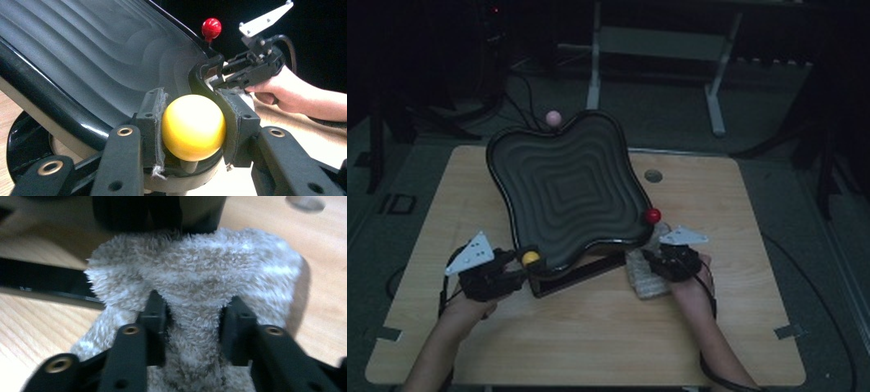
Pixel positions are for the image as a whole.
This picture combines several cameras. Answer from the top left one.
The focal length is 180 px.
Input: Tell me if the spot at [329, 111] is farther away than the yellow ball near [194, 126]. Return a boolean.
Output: true
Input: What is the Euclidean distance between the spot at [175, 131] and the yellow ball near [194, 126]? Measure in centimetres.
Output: Roughly 0.9cm in a straight line.
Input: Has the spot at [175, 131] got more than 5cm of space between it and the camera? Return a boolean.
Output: true
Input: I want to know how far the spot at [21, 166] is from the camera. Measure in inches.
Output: Estimated at 7.6in.
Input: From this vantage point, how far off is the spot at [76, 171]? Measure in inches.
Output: It's about 2.4in away.
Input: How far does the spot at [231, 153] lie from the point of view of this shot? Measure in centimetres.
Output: I'd say 8.0cm.
